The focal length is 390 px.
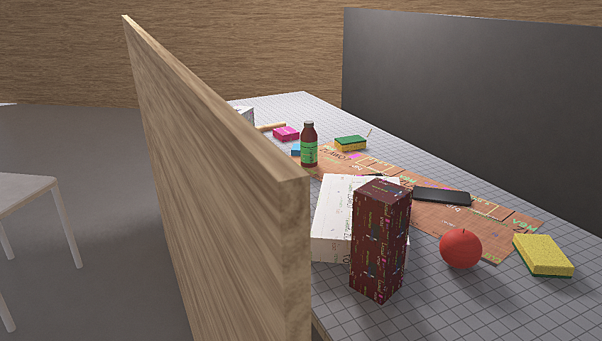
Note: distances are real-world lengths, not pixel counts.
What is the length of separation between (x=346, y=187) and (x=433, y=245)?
23.8cm

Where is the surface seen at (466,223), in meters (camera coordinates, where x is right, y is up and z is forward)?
(0.380, -0.121, 0.902)

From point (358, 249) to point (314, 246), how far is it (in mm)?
124

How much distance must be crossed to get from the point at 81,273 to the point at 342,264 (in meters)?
1.523

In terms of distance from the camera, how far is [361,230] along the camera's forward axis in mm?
653

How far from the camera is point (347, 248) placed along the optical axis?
2.500 feet

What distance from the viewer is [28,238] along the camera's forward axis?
2070mm

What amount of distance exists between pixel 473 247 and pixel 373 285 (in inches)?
8.21

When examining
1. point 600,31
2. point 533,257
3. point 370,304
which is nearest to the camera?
point 370,304

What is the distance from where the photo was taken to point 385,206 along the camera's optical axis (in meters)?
0.601

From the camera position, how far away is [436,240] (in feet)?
2.779

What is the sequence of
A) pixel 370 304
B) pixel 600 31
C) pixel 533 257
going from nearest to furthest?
pixel 370 304 < pixel 533 257 < pixel 600 31

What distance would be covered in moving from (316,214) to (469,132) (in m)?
0.840

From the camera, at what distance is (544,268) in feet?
2.376

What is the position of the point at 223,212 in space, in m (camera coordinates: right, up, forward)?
(-0.078, -0.042, 0.395)

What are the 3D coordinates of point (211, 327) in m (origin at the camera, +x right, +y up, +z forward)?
(-0.171, -0.299, 0.751)

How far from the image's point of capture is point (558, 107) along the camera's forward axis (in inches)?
43.62

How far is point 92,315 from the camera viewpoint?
5.174 feet

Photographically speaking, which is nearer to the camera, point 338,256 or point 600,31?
point 338,256

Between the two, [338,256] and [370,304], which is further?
[338,256]

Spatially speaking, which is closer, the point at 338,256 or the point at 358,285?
the point at 358,285

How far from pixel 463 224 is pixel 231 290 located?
63.9 centimetres

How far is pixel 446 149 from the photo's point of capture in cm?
153.4
